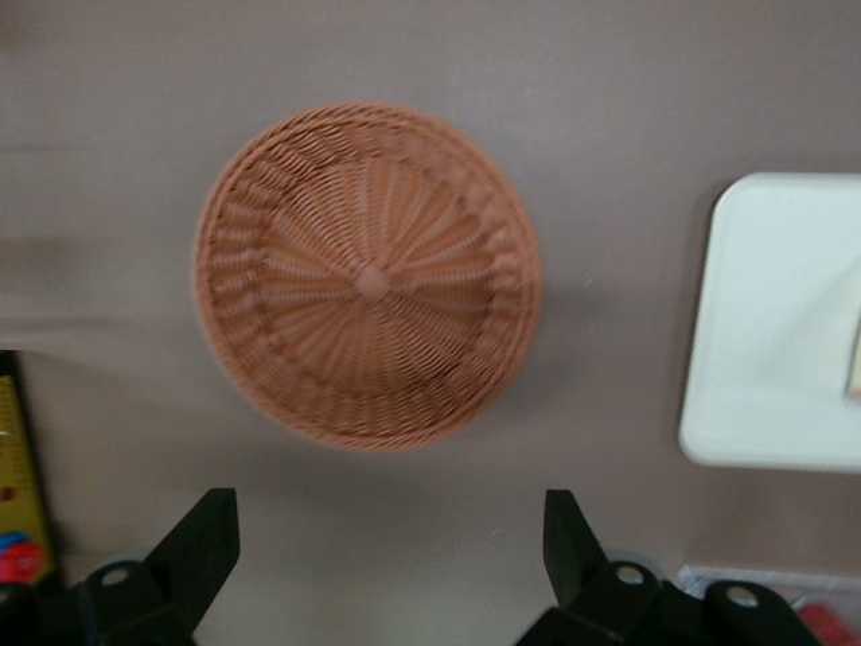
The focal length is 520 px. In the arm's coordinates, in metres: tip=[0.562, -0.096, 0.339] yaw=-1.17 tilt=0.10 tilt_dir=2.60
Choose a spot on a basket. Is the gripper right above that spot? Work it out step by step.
Basket: at (366, 275)
Where the gripper would land: (446, 308)
Error right in the picture ~ -0.074 m
Error up in the picture ~ 0.031 m
Picture right, in the arm's axes = (cos(yaw), sin(yaw)) = (cos(-1.17), sin(-1.17)) = (0.390, -0.921)
Picture up, in the arm's axes = (-sin(yaw), cos(yaw)) = (0.921, 0.390)
Move = error right * picture right + error up * picture up = -0.074 * (0.390, -0.921) + 0.031 * (0.921, 0.390) = (0.000, 0.080) m
Goal = tip + move = (0.562, -0.096) + (0.000, 0.080) = (0.562, -0.016) m
Distance to move = sqrt(0.000**2 + 0.080**2) = 0.080 m
Lined up (within 0.02 m)? 0.080 >= 0.02, so no
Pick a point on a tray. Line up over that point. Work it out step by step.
Tray: at (767, 323)
Where the gripper would land: (446, 308)
Error right in the picture ~ 0.291 m
Error up in the picture ~ -0.015 m
Picture right, in the arm's axes = (cos(yaw), sin(yaw)) = (cos(-1.17), sin(-1.17)) = (0.390, -0.921)
Picture up, in the arm's axes = (-sin(yaw), cos(yaw)) = (0.921, 0.390)
Move = error right * picture right + error up * picture up = 0.291 * (0.390, -0.921) + (-0.015) * (0.921, 0.390) = (0.100, -0.274) m
Goal = tip + move = (0.562, -0.096) + (0.100, -0.274) = (0.662, -0.370) m
Distance to move = sqrt(0.100**2 + (-0.274)**2) = 0.292 m
Lined up before the move (within 0.02 m)? 0.292 >= 0.02, so no
